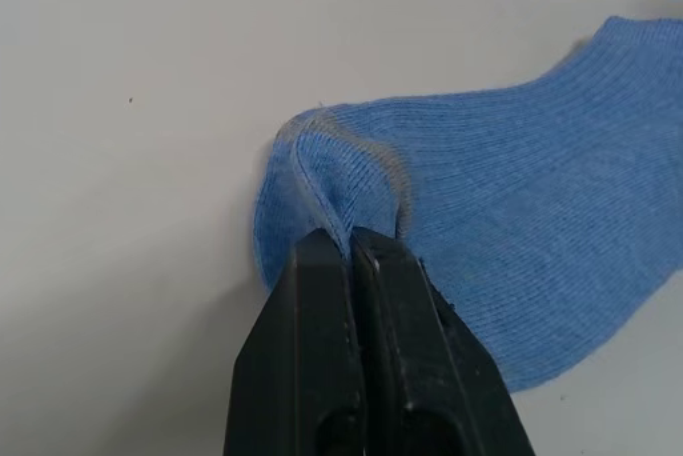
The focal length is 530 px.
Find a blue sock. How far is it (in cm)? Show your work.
Pixel: (550, 198)
Edge pixels: (473, 93), (558, 374)
Size in pixels = √((558 − 473)² + (374 − 93)²) = 294 px
Real size ≈ 8.1 cm
Distance = focal length × real size ÷ size in pixels = 530 × 8.1 ÷ 294 = 14.6 cm
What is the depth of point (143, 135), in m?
0.133
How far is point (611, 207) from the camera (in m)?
0.150
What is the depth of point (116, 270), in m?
0.114
